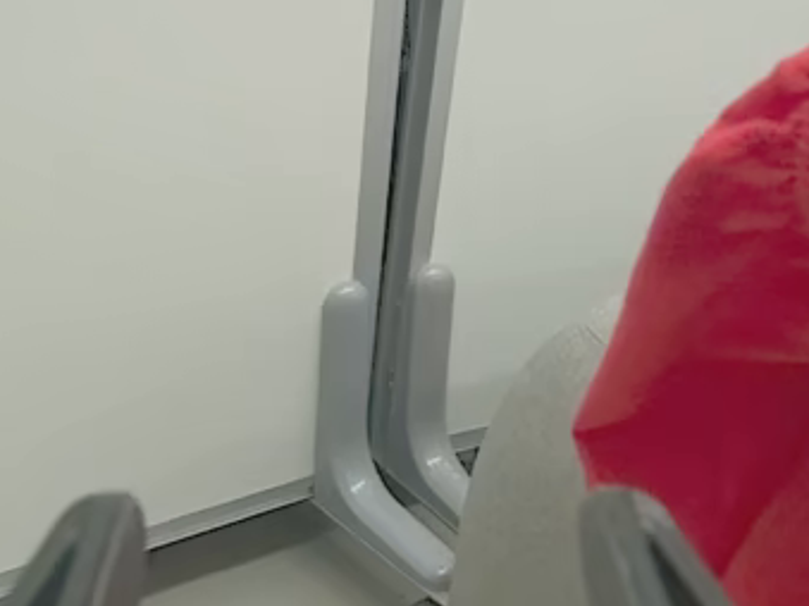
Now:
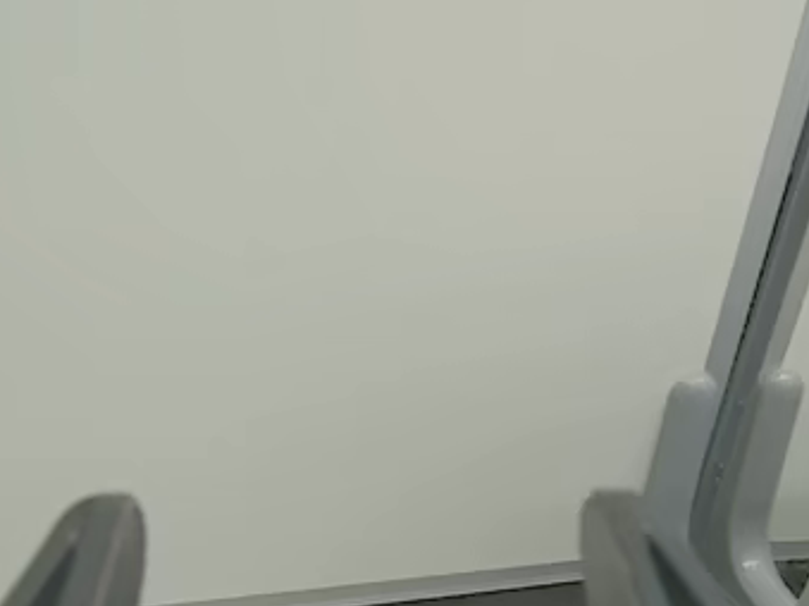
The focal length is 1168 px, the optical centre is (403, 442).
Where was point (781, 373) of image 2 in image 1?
[430, 268]
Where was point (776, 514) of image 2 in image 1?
[450, 408]
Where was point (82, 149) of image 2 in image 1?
out of view
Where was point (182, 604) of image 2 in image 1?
out of view
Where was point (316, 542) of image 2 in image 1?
out of view
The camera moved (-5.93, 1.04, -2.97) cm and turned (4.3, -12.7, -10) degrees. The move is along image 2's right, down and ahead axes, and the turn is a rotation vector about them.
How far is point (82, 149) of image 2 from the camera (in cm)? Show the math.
Same point in image 1: out of view, so can't triangulate
Depth ≈ 63.7 cm
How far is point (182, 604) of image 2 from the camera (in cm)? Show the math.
Same point in image 1: out of view, so can't triangulate
Depth ≈ 81.1 cm
